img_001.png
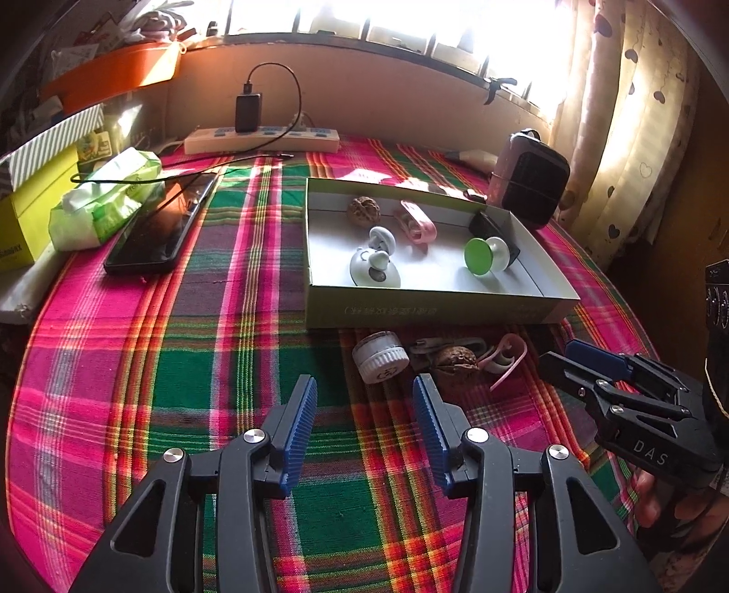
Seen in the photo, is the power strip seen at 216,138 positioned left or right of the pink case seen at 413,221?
left
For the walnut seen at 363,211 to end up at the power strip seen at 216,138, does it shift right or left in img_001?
left
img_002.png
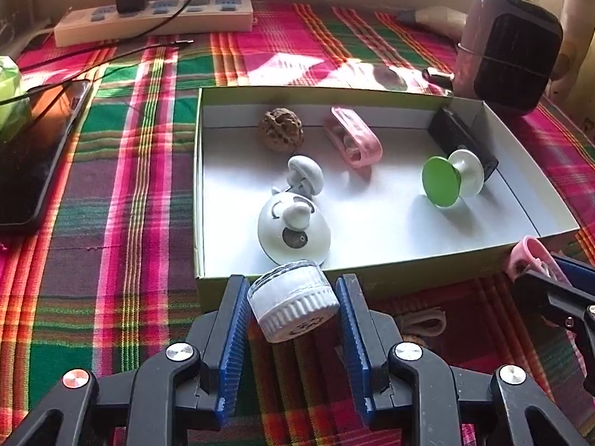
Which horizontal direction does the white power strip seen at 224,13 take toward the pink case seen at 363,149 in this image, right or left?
right
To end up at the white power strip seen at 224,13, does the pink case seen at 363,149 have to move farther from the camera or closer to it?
farther
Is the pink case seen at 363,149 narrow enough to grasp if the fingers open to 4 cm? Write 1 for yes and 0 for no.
1
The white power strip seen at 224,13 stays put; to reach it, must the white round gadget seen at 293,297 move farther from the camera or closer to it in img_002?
farther
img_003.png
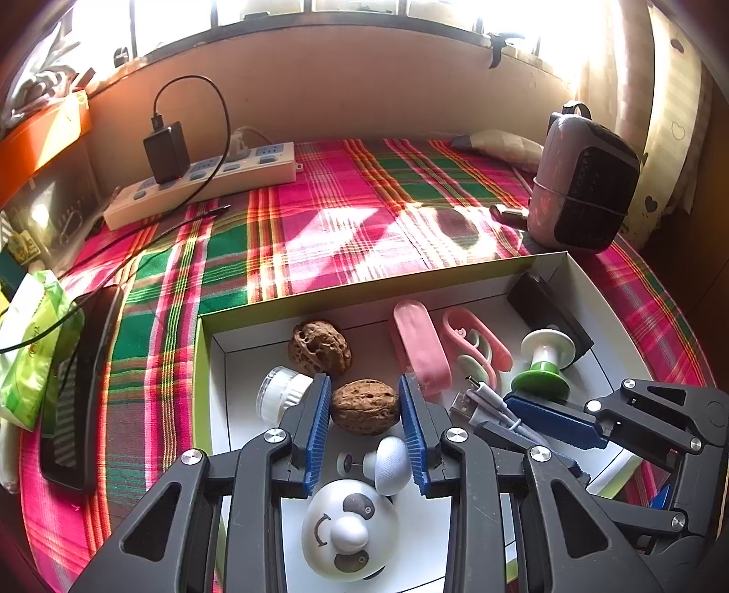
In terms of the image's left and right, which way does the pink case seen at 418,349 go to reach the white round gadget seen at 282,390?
left
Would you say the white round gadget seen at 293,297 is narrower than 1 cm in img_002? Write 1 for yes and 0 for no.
0
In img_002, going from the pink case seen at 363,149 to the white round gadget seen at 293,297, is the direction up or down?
down
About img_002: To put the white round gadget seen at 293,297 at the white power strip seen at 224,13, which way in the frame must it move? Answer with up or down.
up
